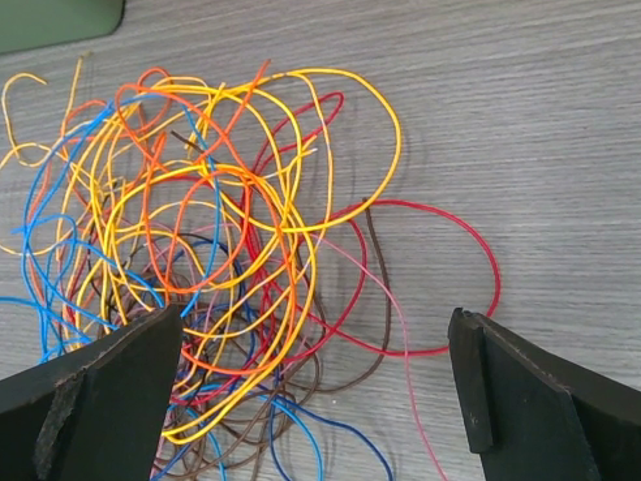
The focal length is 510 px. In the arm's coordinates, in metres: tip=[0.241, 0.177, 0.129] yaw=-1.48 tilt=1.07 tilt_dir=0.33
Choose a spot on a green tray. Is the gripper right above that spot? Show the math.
Green tray: at (64, 3)
Spot straight below the gripper: (411, 331)
Error right in the picture ≈ -0.199 m
Error up in the picture ≈ 0.198 m
Picture right, in the arm's axes = (cos(yaw), sin(yaw)) = (cos(-1.48), sin(-1.48)) = (0.091, -0.996)
Picture up, in the arm's axes = (-sin(yaw), cos(yaw)) = (0.996, 0.091)
Move = error right × picture right + error up × picture up = -0.199 × (0.091, -0.996) + 0.198 × (0.996, 0.091) = (0.179, 0.216) m
Target = tip + move = (0.241, 0.177) + (0.179, 0.216) = (0.420, 0.393) m
Length of the move = √(0.179² + 0.216²) = 0.281 m
Lined up (within 0.02 m)? 0.281 ≥ 0.02, so no
